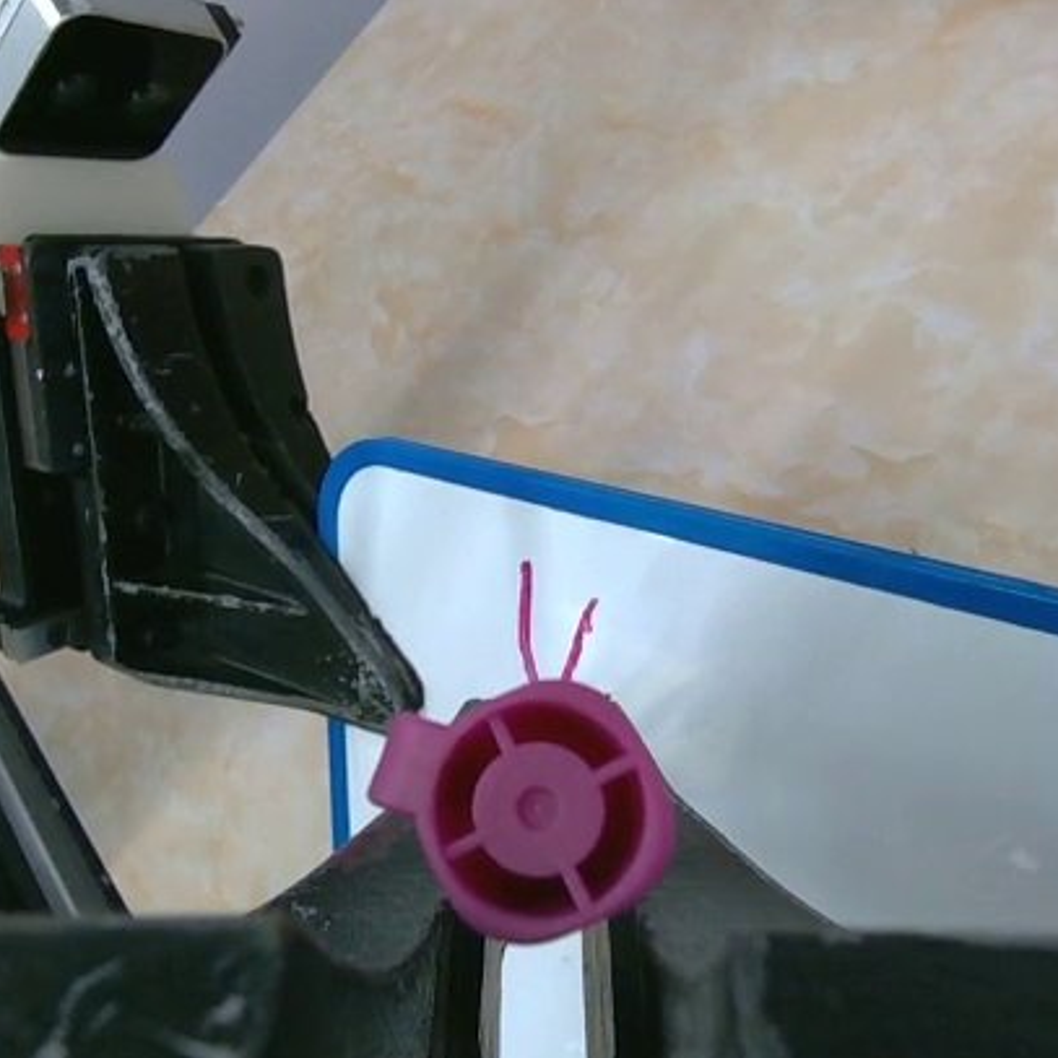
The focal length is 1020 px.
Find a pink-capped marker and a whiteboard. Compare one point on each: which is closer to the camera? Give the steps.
Pink-capped marker: pixel (536, 796), depth ≈ 7.4 cm
Whiteboard: pixel (947, 747), depth ≈ 15.9 cm
Depths: 7.4 < 15.9
Answer: pink-capped marker
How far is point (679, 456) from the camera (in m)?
0.371
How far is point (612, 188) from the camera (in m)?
0.447
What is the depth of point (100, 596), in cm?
23.8
